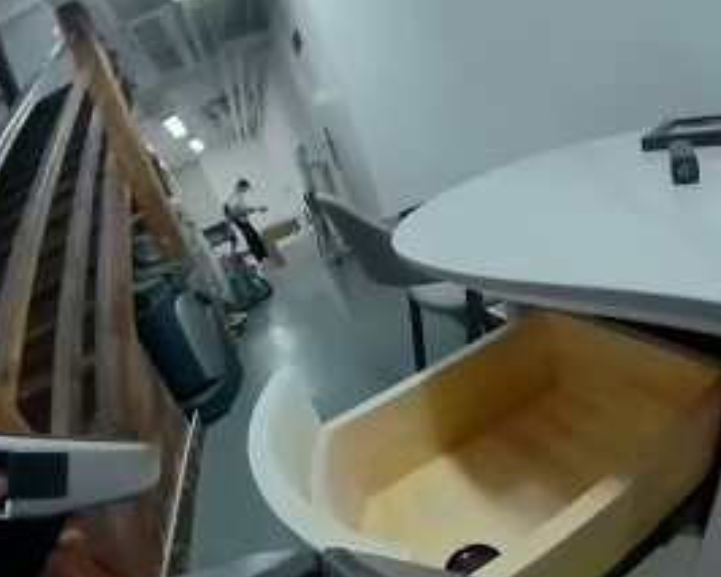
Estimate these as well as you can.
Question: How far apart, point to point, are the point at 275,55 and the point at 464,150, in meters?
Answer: 3.25 meters

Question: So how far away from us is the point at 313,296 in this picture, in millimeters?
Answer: 3410 millimeters

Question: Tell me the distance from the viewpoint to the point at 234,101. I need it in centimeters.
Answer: 446 centimeters

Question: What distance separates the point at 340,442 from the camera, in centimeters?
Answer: 38 centimeters

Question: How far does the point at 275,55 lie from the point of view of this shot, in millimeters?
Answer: 3864 millimeters

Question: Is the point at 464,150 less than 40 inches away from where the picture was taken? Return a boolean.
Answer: False

